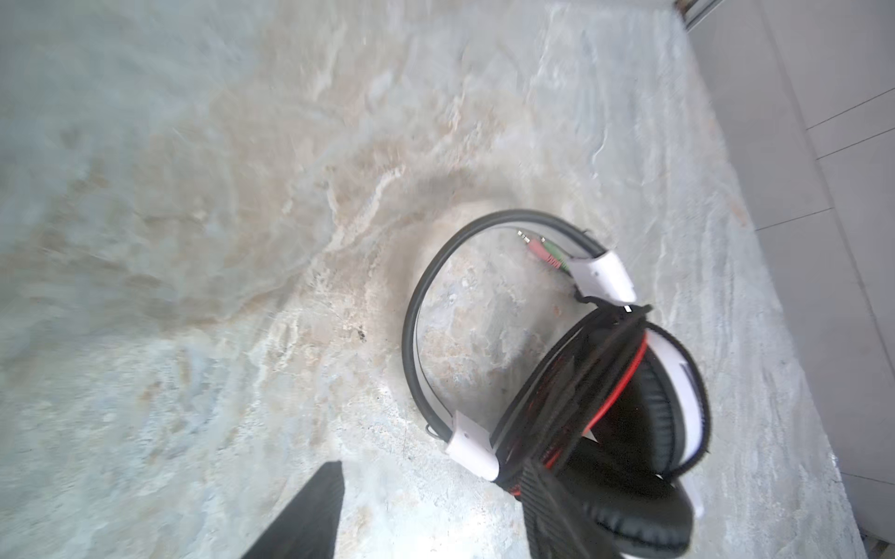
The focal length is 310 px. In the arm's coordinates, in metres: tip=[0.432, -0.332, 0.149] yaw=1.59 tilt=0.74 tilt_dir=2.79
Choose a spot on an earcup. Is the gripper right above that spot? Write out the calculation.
Earcup: at (632, 503)
Where the gripper would land: (367, 416)
Gap right in the image ≈ 0.135 m
Gap up in the image ≈ -0.039 m
Image right, in the arm's axes = (cos(yaw), sin(yaw)) = (cos(1.59), sin(1.59)) = (-0.019, 1.000)
Image up, in the arm's axes = (-sin(yaw), cos(yaw)) = (-1.000, -0.019)
Move = gap right * image right + gap up * image up = 0.135 * (-0.019, 1.000) + (-0.039) * (-1.000, -0.019) = (0.036, 0.136) m
New position = tip + move = (0.432, -0.332) + (0.036, 0.136) = (0.468, -0.196) m
Distance to move = sqrt(0.036^2 + 0.136^2) = 0.141 m
Lined up (within 0.02 m)? 0.141 >= 0.02, so no
